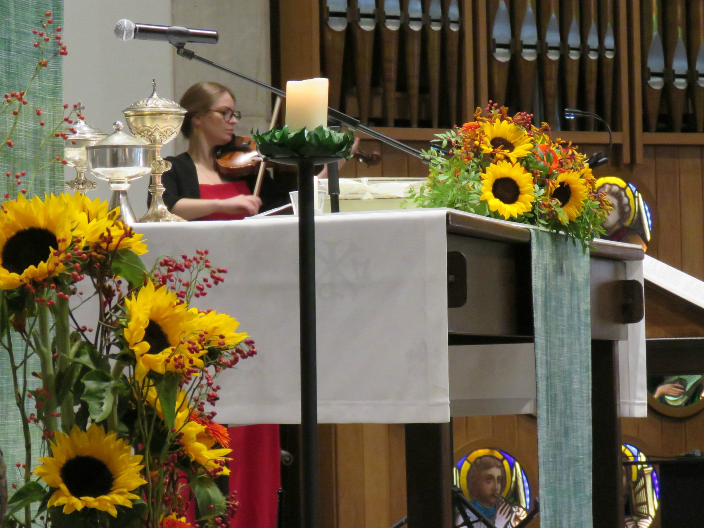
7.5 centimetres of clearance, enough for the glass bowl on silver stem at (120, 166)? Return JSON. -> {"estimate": false}
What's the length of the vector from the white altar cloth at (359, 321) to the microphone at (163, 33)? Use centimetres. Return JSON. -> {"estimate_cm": 85.7}
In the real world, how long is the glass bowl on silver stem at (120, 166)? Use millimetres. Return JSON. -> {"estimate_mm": 244}
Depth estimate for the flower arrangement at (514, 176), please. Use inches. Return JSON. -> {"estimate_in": 135.3}
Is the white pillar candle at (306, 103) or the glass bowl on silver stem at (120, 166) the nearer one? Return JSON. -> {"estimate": "white pillar candle"}
